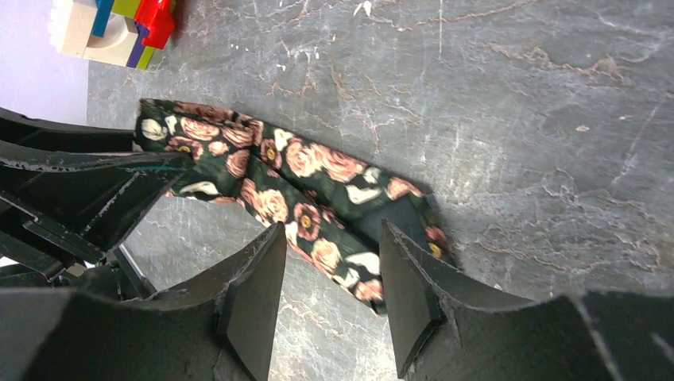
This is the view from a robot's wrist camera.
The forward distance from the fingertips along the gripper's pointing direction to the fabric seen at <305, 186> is 6.0 cm.
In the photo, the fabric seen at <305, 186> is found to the left of the gripper.
